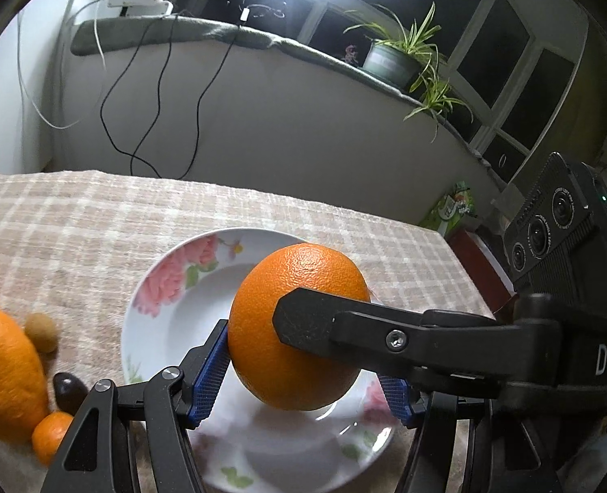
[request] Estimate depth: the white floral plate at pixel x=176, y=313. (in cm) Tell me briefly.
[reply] About 13.0 cm from the camera.
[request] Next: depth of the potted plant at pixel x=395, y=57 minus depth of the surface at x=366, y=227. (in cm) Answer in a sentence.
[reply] The gap is 12.3 cm.
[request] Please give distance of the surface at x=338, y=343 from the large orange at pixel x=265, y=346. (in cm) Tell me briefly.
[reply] 3.2 cm
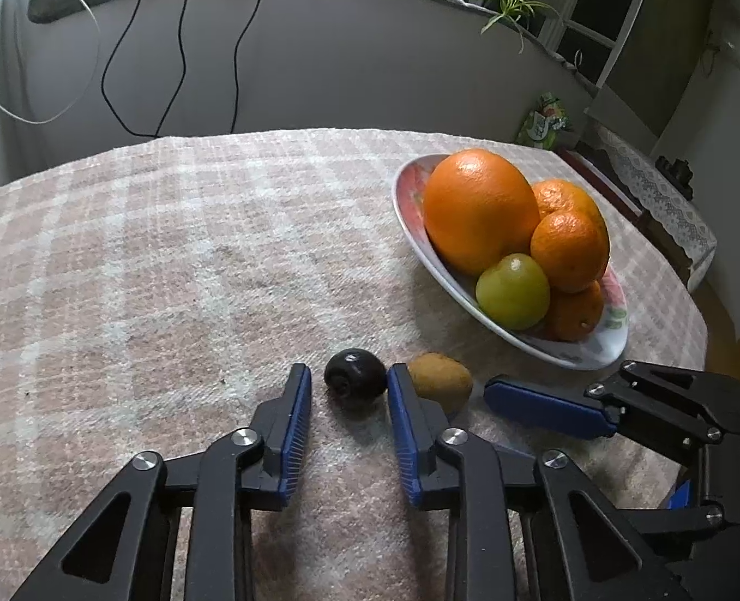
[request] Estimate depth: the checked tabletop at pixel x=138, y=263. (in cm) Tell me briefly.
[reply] About 13.6 cm from the camera.
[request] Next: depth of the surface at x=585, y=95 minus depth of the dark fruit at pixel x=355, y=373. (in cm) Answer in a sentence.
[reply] The gap is 70.8 cm.
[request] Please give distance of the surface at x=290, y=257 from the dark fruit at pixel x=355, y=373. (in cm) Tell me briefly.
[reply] 7.8 cm
